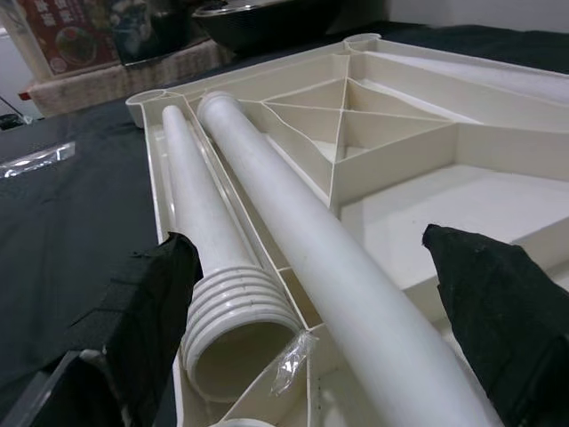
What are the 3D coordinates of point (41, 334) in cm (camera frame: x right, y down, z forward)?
(-13.2, 6.5, 19.3)

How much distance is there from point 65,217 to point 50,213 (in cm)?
2.3

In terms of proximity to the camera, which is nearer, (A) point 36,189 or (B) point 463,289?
(B) point 463,289

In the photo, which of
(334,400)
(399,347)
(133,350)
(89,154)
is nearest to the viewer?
(133,350)

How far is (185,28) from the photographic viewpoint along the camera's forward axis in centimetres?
89.6

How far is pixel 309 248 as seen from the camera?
14.5 centimetres

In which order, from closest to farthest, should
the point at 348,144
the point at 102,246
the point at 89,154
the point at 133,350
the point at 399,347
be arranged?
the point at 133,350
the point at 399,347
the point at 102,246
the point at 348,144
the point at 89,154

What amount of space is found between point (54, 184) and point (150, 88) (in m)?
0.599

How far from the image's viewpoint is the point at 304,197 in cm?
18.0

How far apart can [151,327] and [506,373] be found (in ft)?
0.227

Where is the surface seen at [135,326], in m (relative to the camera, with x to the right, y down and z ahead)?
(-0.027, 0.021, 0.065)

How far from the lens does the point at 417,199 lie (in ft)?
0.794

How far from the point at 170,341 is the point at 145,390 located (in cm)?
1.4

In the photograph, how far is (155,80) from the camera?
0.874m

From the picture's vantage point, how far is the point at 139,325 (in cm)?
6.6

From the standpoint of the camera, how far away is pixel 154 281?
0.074 metres

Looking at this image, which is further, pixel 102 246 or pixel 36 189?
pixel 36 189

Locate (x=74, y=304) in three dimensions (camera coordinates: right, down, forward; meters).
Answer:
(-0.122, 0.053, 0.207)

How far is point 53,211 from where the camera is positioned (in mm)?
308

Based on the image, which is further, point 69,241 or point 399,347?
point 69,241

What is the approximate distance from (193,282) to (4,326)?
17.2 centimetres

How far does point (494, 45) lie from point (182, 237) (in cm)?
56.1

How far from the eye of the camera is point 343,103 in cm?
34.3
